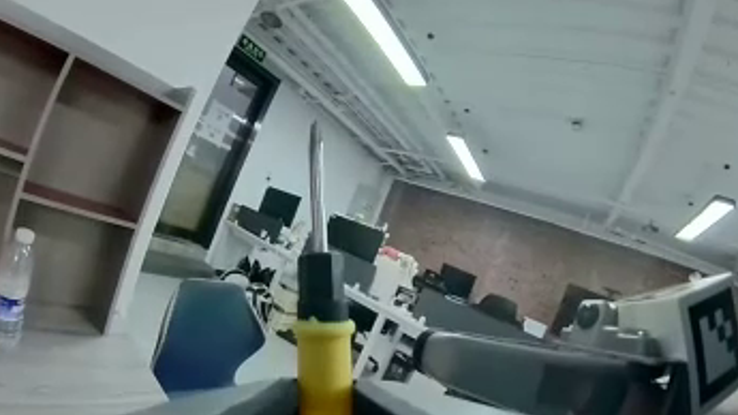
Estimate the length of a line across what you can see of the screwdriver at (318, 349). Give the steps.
Actual size: about 1.8 cm
Edge pixels: (298, 350), (349, 349)
Apparent size = sqrt((349 - 298)^2 + (350 - 349)^2) = 51 px
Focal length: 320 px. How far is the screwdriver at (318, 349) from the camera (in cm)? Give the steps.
Depth = focal length * actual size / apparent size = 320 * 1.8 / 51 = 11.3 cm
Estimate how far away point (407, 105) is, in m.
3.520
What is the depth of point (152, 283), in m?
2.903
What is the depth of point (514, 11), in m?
1.632
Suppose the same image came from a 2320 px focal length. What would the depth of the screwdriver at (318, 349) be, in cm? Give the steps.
Depth = focal length * actual size / apparent size = 2320 * 1.8 / 51 = 81.9 cm
